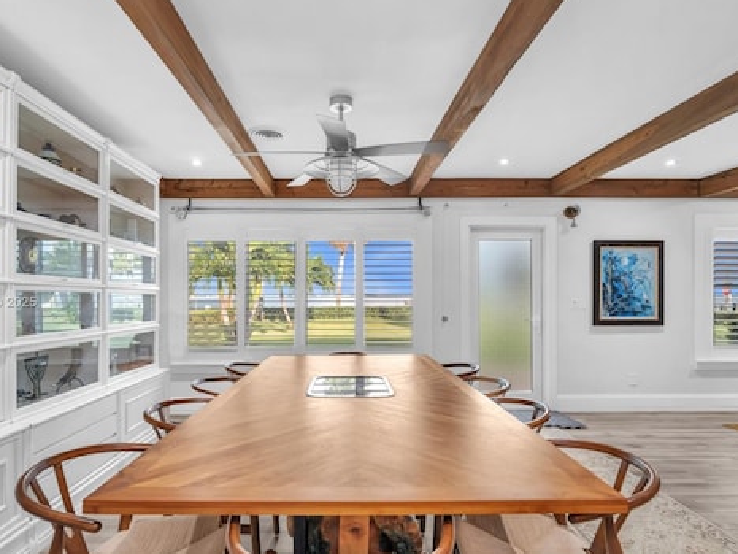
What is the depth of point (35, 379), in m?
2.475
